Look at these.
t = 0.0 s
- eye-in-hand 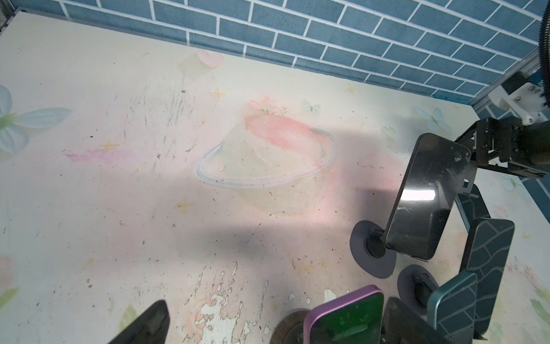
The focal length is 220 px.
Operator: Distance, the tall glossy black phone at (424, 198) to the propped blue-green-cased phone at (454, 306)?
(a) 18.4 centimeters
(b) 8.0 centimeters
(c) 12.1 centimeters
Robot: c
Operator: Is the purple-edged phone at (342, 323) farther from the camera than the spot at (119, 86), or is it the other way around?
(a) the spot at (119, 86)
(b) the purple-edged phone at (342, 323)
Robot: a
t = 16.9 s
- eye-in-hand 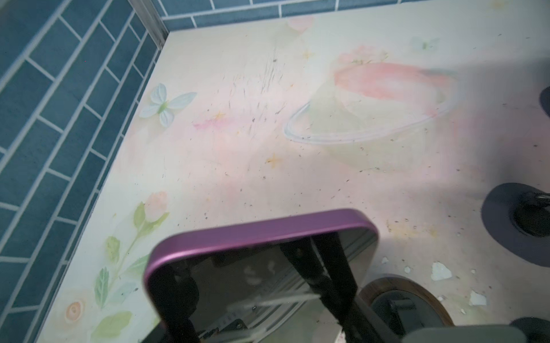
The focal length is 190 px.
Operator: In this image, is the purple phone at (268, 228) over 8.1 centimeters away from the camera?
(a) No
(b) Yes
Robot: a
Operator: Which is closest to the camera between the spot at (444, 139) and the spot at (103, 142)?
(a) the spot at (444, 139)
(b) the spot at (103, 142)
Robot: a
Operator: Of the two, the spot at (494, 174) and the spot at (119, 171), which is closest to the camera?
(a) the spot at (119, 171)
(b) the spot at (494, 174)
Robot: b
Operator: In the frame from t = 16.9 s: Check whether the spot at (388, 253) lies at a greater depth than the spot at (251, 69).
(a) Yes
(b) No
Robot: b
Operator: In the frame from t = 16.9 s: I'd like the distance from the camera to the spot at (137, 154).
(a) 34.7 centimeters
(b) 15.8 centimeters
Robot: a
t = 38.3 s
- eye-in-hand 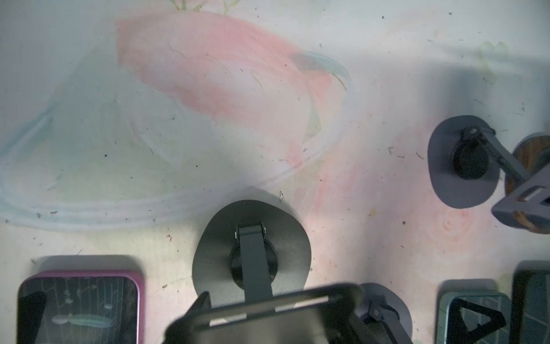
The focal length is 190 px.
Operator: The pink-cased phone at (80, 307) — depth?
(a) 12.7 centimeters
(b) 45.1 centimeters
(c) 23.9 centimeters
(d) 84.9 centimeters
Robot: a
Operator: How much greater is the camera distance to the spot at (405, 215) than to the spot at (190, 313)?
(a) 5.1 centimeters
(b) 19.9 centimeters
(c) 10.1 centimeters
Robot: c
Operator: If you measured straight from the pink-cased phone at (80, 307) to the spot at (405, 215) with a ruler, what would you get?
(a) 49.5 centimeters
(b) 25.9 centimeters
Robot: b
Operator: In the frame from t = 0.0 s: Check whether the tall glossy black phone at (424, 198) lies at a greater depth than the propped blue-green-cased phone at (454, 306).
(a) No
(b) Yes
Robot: b
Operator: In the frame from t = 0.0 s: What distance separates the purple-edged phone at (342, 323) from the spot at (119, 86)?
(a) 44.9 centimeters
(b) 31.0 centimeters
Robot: a
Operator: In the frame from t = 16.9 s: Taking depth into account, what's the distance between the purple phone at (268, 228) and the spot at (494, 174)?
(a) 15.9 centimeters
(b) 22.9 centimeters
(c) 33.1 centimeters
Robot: c
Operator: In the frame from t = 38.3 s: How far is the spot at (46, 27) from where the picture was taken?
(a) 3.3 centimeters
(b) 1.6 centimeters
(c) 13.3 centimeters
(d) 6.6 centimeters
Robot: c
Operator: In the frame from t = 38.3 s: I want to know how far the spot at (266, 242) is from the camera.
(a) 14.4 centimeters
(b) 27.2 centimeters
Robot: a
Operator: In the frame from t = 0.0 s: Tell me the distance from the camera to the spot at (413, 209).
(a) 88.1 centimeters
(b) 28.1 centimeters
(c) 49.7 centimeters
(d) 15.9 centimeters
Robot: b
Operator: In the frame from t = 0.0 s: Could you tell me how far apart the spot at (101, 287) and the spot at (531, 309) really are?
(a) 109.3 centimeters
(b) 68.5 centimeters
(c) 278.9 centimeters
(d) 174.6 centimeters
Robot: b
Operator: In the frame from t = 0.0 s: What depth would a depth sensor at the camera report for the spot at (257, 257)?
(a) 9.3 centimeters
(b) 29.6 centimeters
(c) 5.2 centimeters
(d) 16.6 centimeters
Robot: b
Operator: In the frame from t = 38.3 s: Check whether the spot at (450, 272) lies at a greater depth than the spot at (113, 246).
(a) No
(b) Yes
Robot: b
